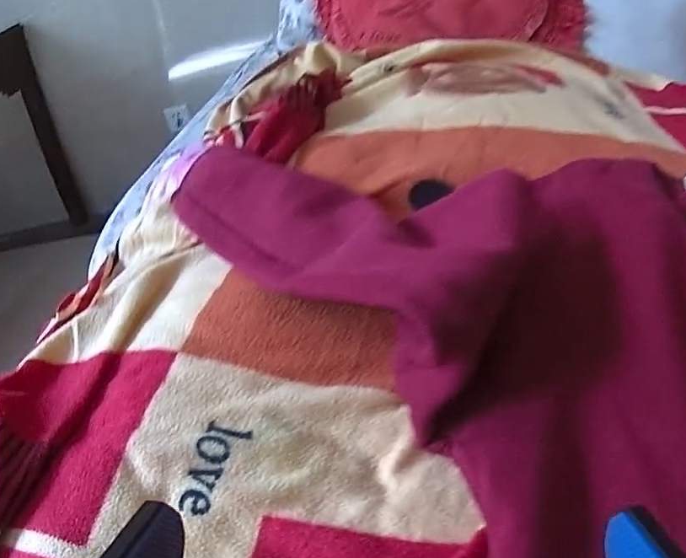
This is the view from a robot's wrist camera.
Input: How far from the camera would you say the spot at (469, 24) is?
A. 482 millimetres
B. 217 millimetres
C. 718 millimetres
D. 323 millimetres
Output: C. 718 millimetres
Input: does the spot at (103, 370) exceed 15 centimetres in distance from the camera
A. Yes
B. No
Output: A. Yes
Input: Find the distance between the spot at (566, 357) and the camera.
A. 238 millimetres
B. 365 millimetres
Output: A. 238 millimetres
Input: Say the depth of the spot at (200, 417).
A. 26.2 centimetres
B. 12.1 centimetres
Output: A. 26.2 centimetres
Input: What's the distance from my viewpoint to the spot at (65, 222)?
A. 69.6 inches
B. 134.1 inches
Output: A. 69.6 inches
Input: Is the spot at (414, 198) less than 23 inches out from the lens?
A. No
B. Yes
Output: B. Yes
